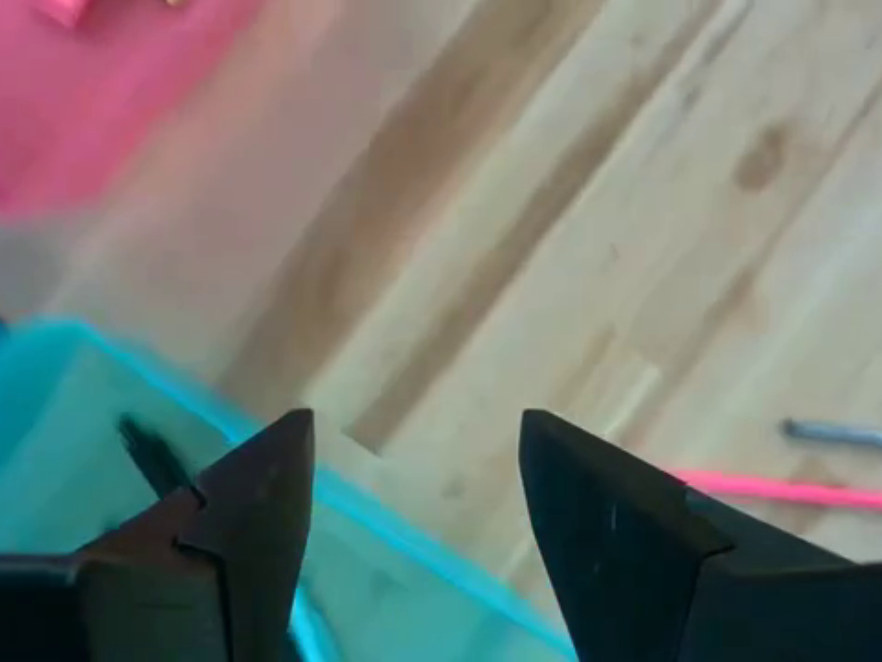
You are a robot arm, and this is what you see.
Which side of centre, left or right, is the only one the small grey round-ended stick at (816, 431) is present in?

right

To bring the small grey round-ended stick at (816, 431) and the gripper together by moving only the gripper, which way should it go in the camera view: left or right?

right

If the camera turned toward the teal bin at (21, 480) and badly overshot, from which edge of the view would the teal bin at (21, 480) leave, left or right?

right

